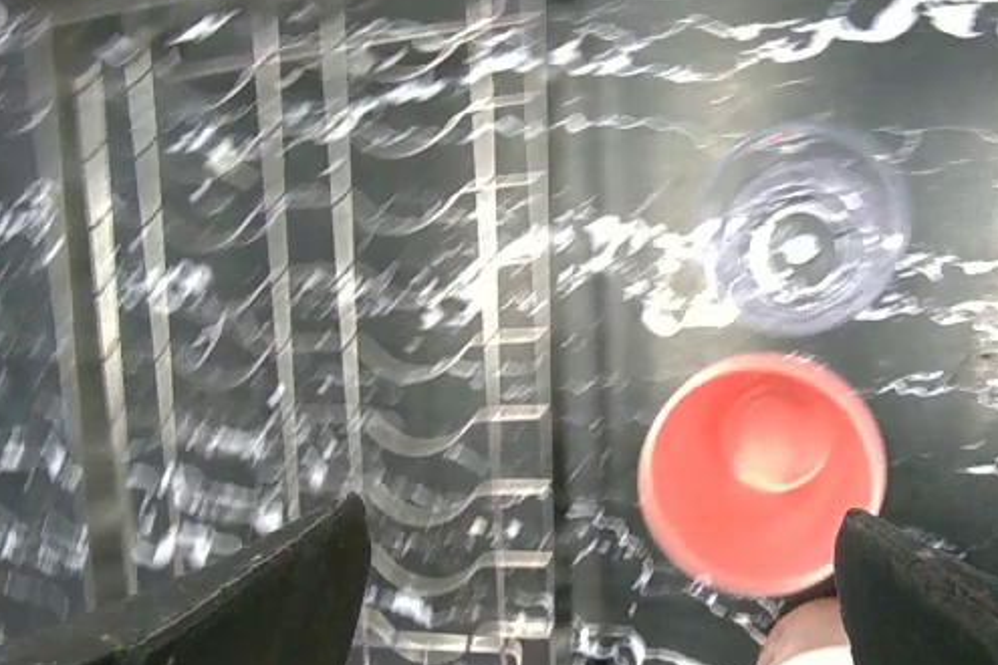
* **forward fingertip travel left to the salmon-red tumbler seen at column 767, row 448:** 176 mm
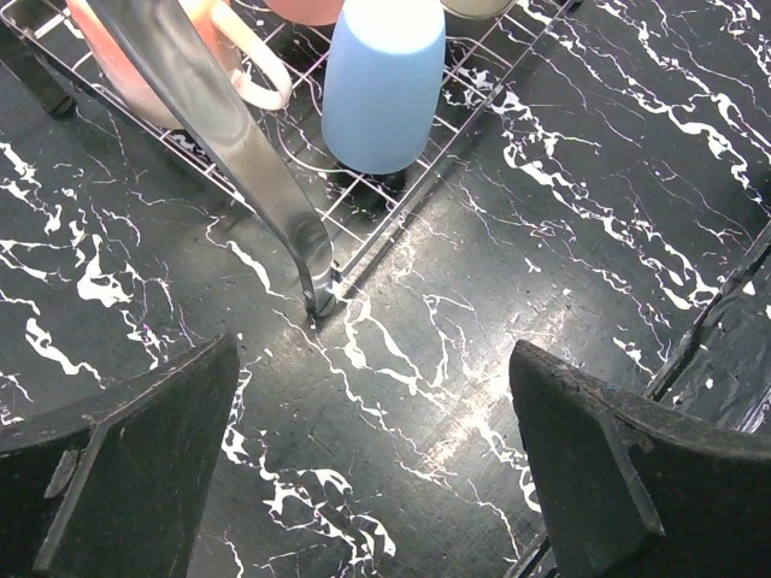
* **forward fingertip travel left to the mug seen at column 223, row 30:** 201 mm
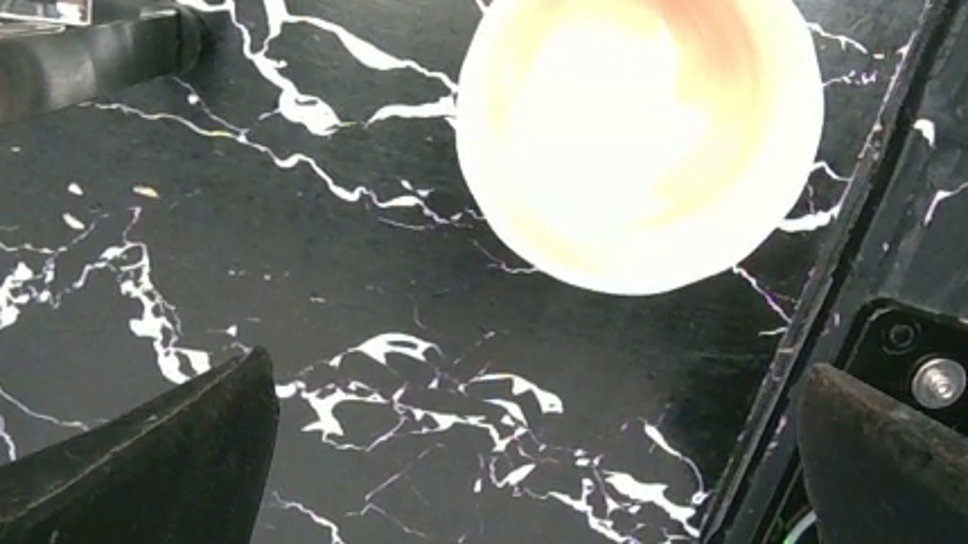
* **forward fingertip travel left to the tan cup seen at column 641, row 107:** 152 mm
